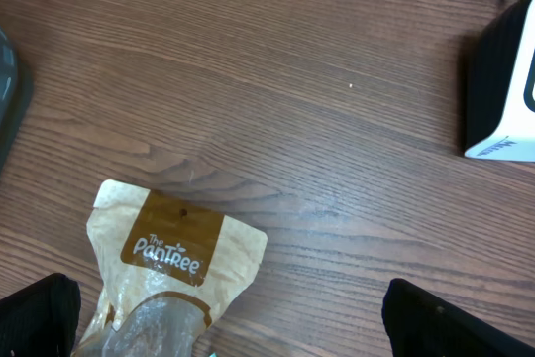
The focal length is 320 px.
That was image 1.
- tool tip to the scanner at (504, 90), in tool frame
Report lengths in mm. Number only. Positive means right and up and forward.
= (207, 27, 173)
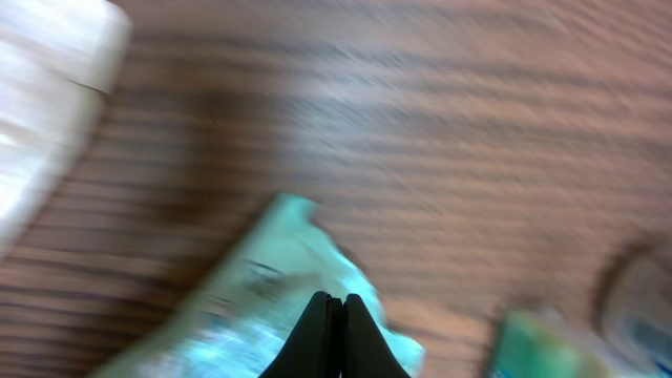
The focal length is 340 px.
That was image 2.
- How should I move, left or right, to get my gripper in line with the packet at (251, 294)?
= left
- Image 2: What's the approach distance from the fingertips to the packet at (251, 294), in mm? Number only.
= 20
